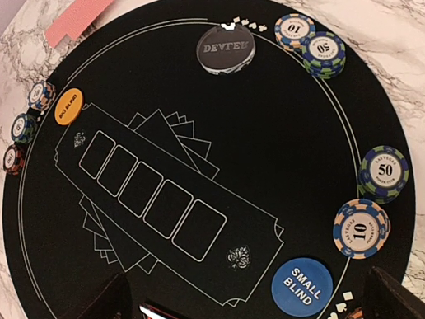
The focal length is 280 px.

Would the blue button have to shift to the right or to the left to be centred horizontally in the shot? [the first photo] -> Left
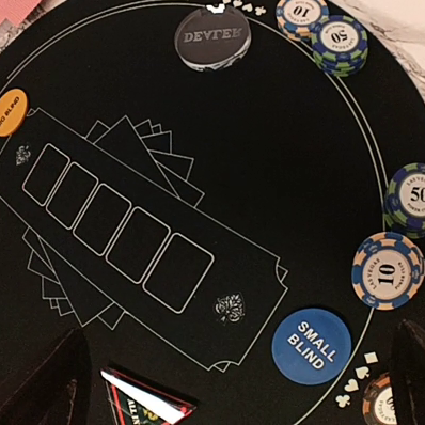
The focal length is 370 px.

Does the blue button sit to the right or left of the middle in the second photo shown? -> Right
